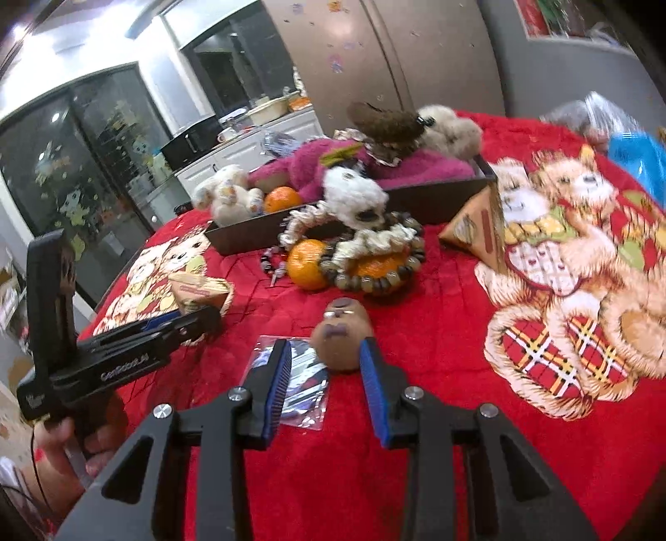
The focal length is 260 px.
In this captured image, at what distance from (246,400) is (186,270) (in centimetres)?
30.7

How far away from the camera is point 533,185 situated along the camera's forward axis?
188 millimetres

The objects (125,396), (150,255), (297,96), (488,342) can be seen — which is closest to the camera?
(488,342)

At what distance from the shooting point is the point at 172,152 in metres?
1.61

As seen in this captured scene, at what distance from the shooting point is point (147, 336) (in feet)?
0.42

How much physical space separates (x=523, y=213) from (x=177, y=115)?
2591 millimetres

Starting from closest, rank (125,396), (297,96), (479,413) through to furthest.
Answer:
(479,413) < (125,396) < (297,96)

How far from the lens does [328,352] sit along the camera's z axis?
13.0cm

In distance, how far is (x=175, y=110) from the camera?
5.439ft

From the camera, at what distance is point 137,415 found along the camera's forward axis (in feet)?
0.54

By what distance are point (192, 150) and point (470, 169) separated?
202.2cm

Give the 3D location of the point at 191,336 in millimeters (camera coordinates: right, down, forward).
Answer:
(-100, 43, 169)

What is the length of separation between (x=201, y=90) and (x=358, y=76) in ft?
5.36

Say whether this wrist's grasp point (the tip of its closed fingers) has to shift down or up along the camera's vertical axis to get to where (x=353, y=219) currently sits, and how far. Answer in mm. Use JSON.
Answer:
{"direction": "up", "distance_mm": 72}

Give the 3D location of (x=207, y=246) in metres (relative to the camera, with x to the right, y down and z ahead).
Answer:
(-0.178, -0.047, 0.353)

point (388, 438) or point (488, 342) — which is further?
point (488, 342)

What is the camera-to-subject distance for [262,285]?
233 mm

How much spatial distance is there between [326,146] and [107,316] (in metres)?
0.47

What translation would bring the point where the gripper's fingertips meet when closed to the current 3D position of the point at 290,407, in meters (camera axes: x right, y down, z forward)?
(-0.022, 0.039, 0.006)

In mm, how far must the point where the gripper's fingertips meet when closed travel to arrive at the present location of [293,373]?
37

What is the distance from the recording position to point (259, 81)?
1563 mm

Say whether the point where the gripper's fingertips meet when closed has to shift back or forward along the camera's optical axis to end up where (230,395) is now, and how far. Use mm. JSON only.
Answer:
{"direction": "back", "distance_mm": 58}

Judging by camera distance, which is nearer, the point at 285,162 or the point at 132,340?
the point at 132,340

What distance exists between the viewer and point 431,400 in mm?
70

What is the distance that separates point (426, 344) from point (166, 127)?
2.63 m

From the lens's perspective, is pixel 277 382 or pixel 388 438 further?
pixel 277 382

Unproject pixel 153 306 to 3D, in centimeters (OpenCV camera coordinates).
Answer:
(-23.3, 3.8, 28.9)
